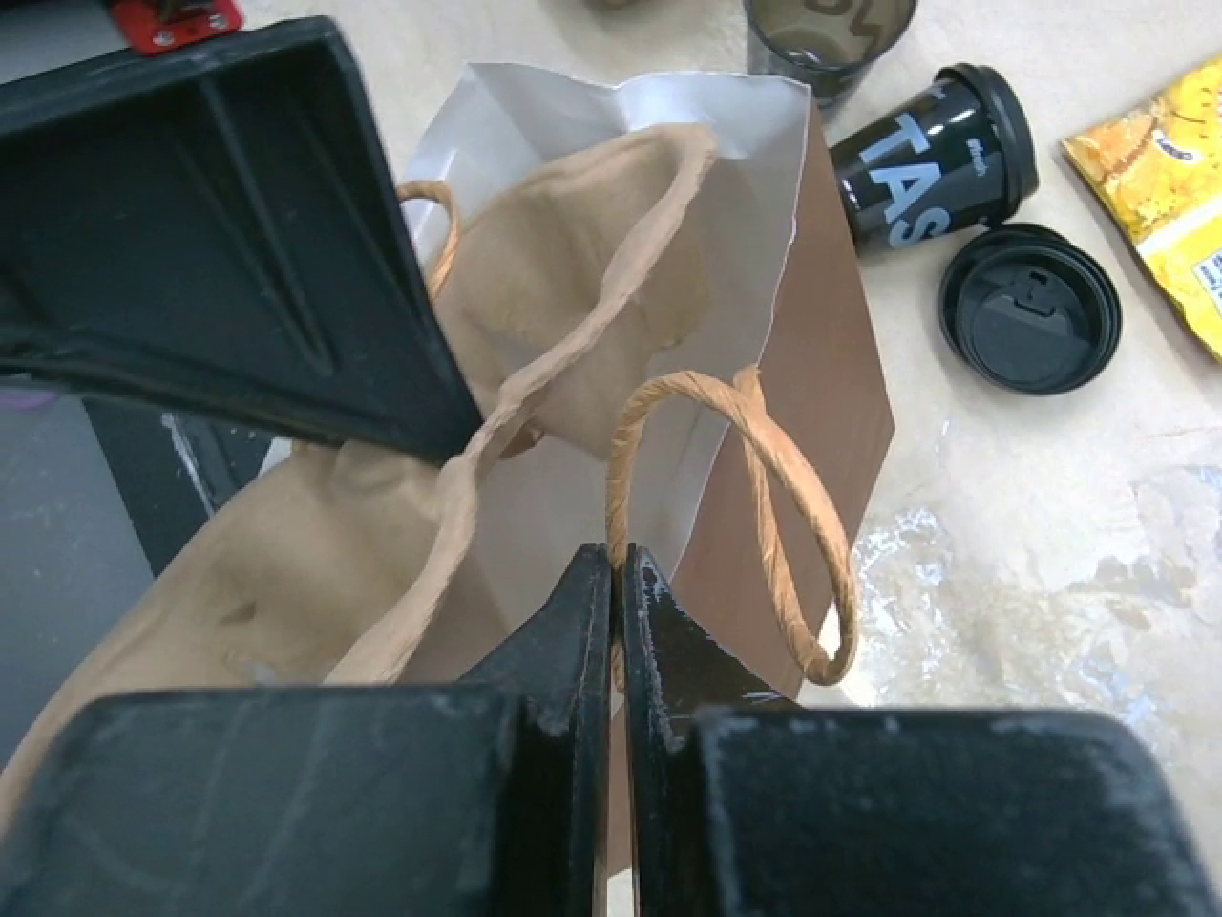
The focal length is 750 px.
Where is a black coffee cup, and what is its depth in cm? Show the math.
Pixel: (944, 167)
Opposite edges: (919, 96), (952, 229)
Size in pixels = √((952 - 919)² + (229 - 96)²) = 137 px
Physical size ≈ 7.2 cm
Distance = focal length × physical size / size in pixels = 750 × 7.2 / 137 = 39.4 cm
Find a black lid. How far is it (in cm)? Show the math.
Pixel: (1028, 314)
Opposite edges: (955, 260), (1106, 364)
Size in pixels = √((1106 - 955)² + (364 - 260)²) = 183 px
Physical size ≈ 10.2 cm
Distance = focal length × physical size / size in pixels = 750 × 10.2 / 183 = 41.8 cm
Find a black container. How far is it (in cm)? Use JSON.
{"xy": [816, 42], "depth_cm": 45.9}
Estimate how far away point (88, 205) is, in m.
0.103
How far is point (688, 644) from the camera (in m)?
0.093
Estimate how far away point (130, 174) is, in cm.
10.7
